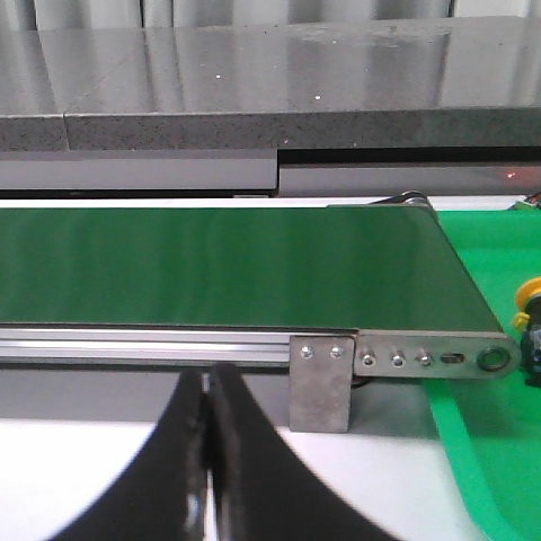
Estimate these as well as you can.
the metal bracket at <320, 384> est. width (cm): 3.3
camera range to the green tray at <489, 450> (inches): 12.0
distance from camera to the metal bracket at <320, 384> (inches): 12.0
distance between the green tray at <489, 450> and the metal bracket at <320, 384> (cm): 9.8
